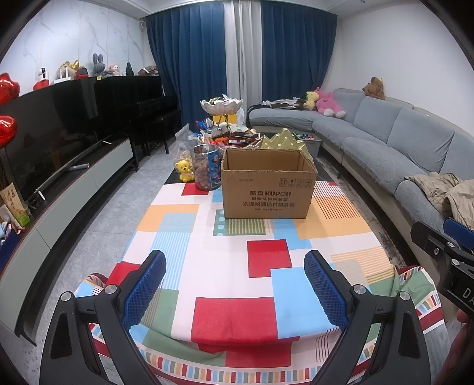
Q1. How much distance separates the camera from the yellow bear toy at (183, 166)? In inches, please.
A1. I'd estimate 25.8 inches.

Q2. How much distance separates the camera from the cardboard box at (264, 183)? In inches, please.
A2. I'd estimate 16.9 inches.

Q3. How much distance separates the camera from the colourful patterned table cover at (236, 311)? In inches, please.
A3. I'd estimate 11.4 inches.

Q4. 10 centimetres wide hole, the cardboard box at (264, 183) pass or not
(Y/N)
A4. N

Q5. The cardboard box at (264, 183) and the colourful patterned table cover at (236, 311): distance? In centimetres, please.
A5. I'd say 28.9 centimetres.

